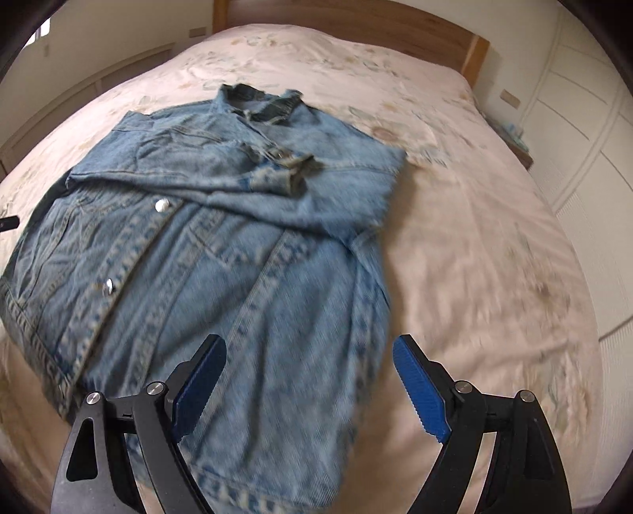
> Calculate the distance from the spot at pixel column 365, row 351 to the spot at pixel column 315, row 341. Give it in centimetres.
~3.4cm.
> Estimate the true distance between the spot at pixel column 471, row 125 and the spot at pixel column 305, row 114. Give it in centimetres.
~57.7cm.
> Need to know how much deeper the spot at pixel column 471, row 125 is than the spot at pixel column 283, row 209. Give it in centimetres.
~32.9cm.
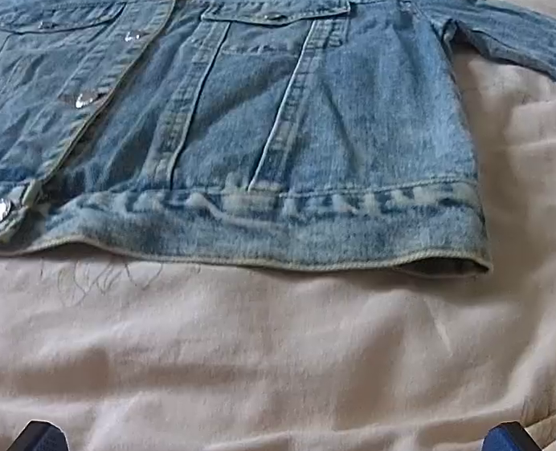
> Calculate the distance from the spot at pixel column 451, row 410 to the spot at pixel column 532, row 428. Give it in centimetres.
~3.1cm.
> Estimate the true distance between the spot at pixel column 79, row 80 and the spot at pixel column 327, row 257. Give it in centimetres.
~20.2cm.
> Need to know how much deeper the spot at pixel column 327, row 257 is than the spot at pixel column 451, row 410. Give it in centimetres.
~3.4cm.
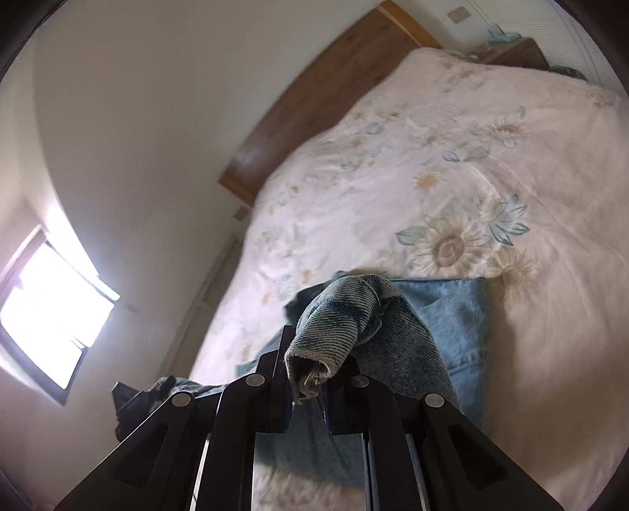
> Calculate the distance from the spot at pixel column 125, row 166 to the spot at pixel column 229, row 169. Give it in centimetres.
~103.3cm.
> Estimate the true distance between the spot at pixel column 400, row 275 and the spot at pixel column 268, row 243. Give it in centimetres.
~81.8cm.
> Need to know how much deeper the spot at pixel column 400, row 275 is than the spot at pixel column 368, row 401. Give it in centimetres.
~27.7cm.
